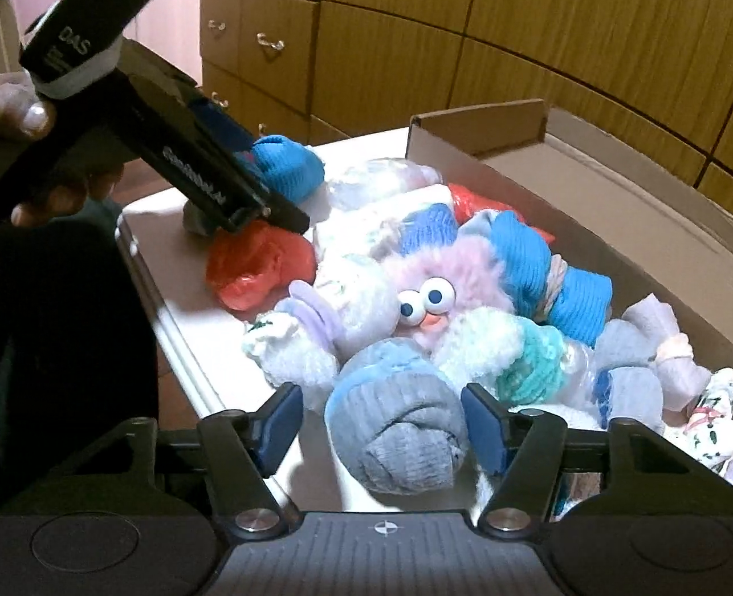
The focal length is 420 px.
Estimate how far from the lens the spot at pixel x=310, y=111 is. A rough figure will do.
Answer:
773 mm.
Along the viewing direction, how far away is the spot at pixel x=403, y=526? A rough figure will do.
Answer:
56 mm.
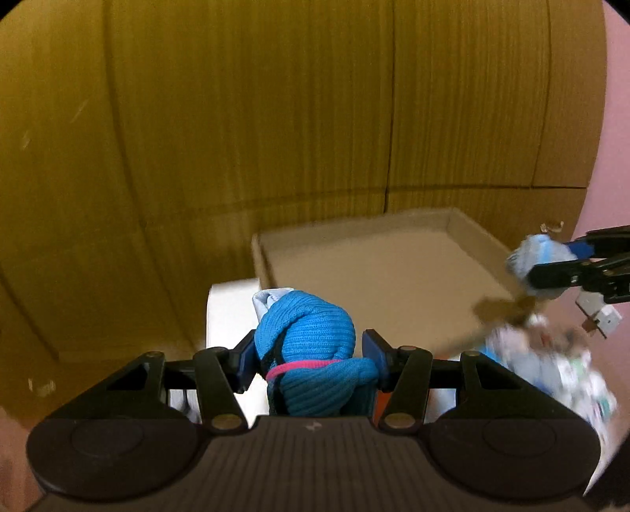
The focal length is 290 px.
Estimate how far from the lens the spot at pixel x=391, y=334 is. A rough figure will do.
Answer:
291 mm.
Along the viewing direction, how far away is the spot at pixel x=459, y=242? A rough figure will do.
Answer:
421 mm.
